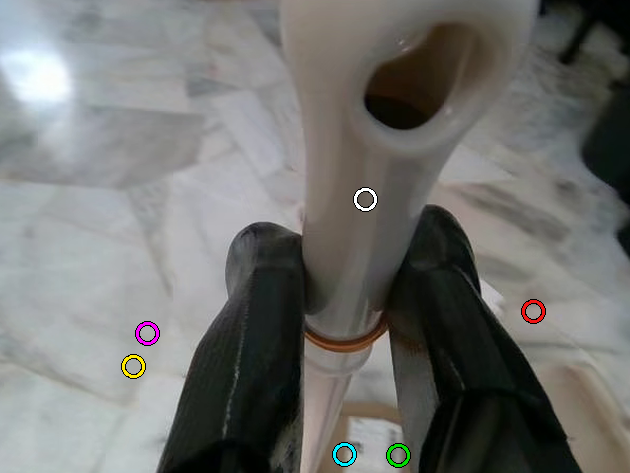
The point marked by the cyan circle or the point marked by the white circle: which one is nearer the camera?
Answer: The point marked by the white circle.
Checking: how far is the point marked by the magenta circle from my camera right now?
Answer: 83.4 cm.
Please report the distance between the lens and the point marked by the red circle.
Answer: 89.9 cm.
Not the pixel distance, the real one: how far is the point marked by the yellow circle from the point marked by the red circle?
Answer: 80.6 cm.
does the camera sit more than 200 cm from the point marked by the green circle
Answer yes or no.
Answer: No.
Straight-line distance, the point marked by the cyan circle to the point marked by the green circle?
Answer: 8.9 cm.
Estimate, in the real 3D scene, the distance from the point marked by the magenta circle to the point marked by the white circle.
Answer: 86.0 cm.
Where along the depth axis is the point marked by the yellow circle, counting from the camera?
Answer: 80.3 cm.
